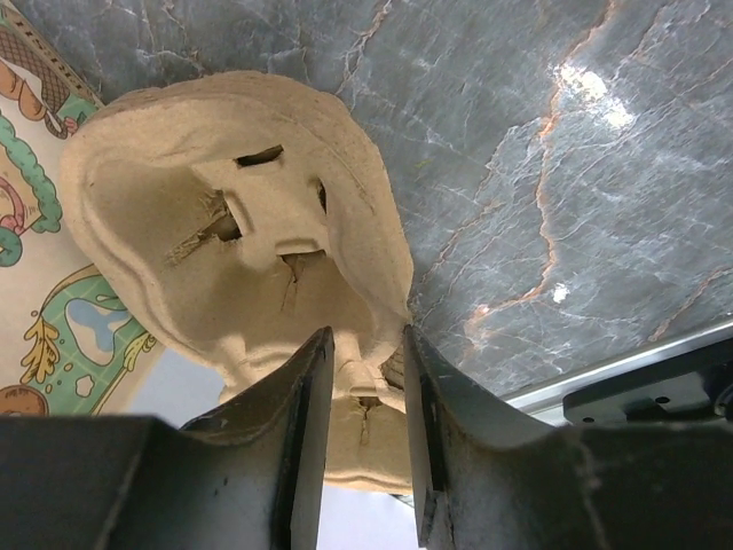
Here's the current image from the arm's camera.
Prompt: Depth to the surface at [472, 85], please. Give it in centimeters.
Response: 15.0 centimeters

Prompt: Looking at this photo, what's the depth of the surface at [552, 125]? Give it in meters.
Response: 0.153 meters

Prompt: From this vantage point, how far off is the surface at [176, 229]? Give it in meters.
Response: 0.149 meters

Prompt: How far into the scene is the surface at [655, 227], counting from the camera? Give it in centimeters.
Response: 17.0 centimeters

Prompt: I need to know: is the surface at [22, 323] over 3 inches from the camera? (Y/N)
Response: Y

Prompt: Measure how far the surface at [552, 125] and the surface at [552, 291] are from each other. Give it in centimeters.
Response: 8.0 centimeters

